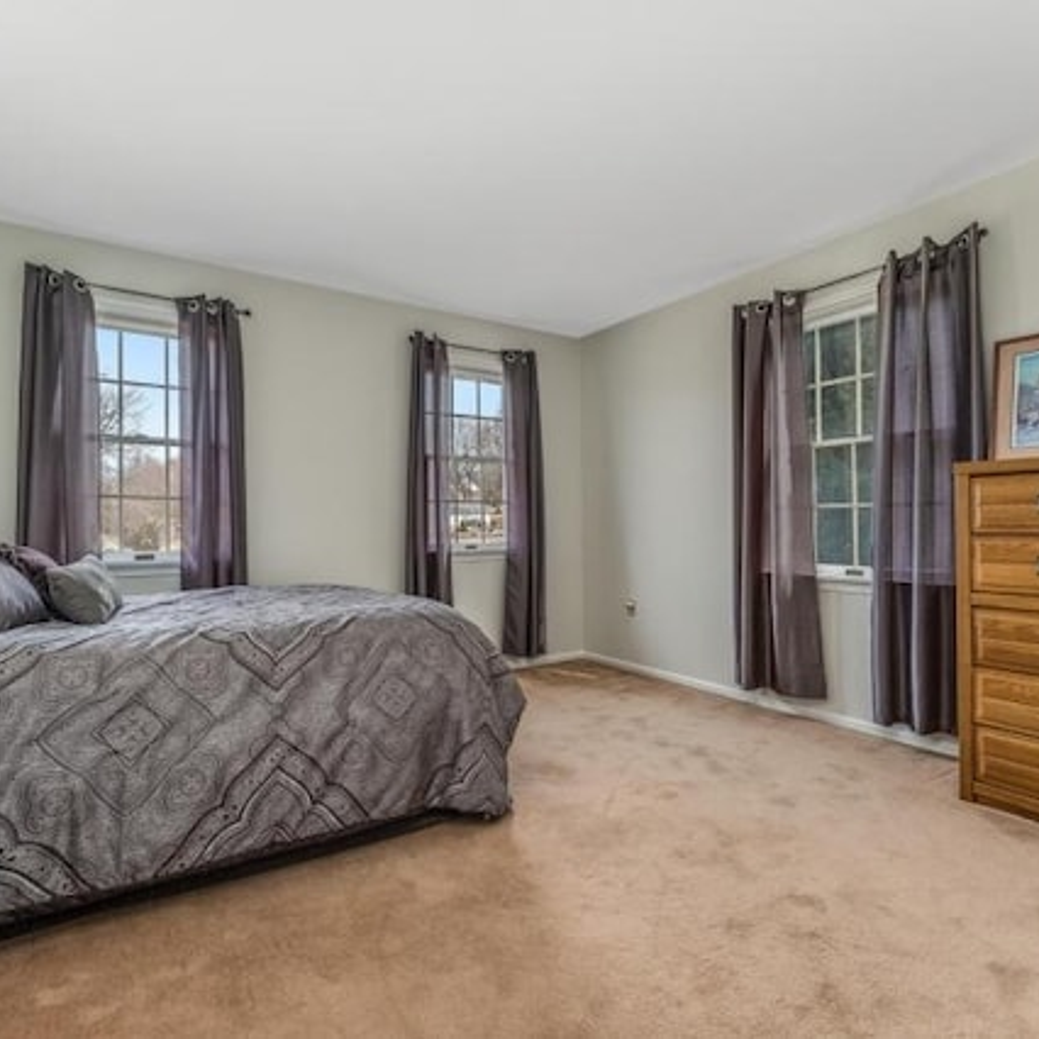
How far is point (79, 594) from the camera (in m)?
2.197
